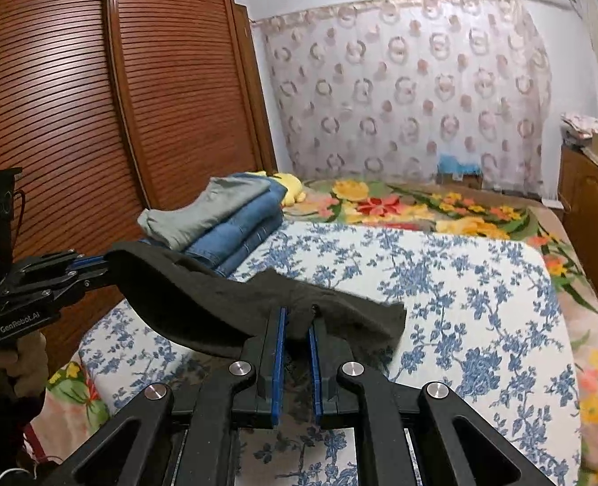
Question: Which is more close to camera, point (265, 223) or point (451, 335)?
Answer: Point (451, 335)

Question: Next, the distance between point (188, 45) and point (479, 144). No need to be exact.
Answer: 1.8 m

Question: the depth at point (188, 45)? No need to be exact.
Answer: 0.9 m

Question: At what distance from the camera does point (354, 145) appear? No need to be exact.
Answer: 2.1 m

Question: What's the z-distance of point (258, 154) from the camera? No need to be exact.
Answer: 1.4 m

Question: Out of point (479, 144) and point (298, 81), which one is the farther away?
Answer: Point (298, 81)

